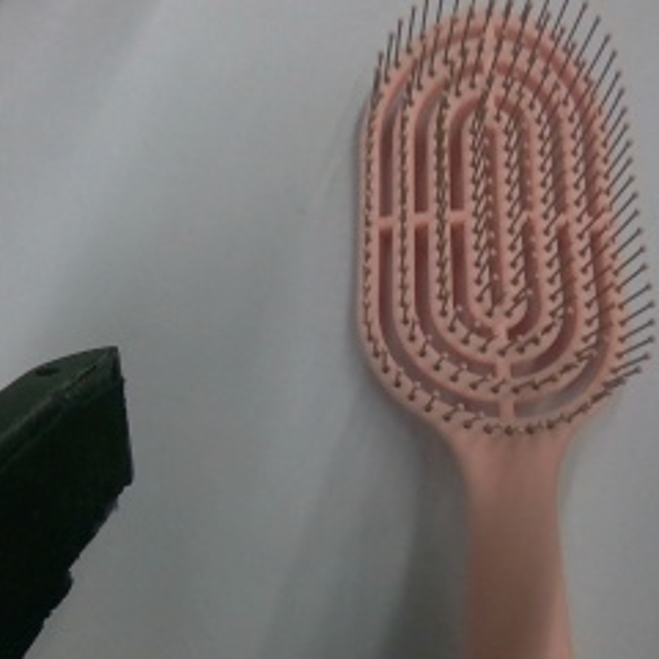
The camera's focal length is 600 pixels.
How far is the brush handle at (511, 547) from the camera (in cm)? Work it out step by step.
Real span ≈ 1.9 cm
Opposite edges: (470, 549), (558, 546)
Span in pixels = √((558 - 470)² + (549 - 546)²) = 88 px
Distance from the camera = focal length × real span / span in pixels = 600 × 1.9 / 88 = 13.0 cm
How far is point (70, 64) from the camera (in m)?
0.194
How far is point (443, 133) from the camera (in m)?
0.168
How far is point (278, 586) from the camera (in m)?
0.153
